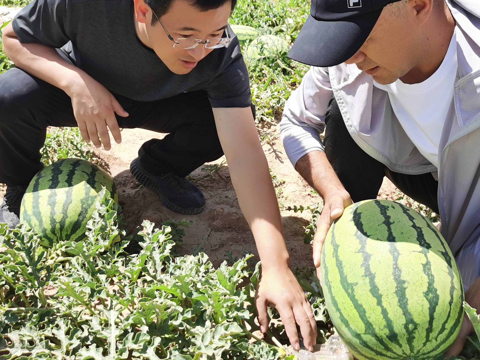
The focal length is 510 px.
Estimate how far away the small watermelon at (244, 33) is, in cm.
445.7
